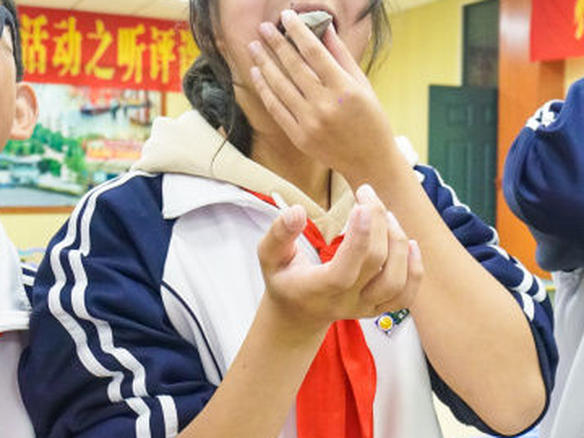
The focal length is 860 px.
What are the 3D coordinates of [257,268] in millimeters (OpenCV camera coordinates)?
(-35, 51, 869)

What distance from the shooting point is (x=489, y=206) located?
24.7ft

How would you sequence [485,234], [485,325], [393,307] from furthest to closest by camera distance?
1. [485,234]
2. [485,325]
3. [393,307]

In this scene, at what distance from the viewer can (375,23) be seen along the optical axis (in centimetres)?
105

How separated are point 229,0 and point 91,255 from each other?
33cm

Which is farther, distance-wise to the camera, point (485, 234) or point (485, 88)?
point (485, 88)

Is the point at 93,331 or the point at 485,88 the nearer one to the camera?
the point at 93,331

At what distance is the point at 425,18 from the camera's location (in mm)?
8777

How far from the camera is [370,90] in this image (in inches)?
32.4

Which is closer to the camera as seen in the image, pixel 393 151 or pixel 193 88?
pixel 393 151

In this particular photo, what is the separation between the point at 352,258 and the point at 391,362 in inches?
11.2

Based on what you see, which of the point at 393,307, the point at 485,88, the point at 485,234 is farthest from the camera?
the point at 485,88

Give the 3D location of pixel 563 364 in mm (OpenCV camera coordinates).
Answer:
(372, 199, 1155)

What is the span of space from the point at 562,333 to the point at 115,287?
65 centimetres

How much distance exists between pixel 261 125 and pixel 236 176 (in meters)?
0.11

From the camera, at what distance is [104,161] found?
945 centimetres

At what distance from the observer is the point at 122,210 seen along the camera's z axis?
86 centimetres

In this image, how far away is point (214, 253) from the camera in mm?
853

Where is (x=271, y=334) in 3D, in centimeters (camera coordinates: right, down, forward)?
(-2, 9, 68)

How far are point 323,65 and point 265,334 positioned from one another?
28 centimetres

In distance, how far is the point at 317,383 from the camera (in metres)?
0.80

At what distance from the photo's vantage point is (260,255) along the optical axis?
2.16ft

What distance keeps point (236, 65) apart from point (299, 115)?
0.18 m
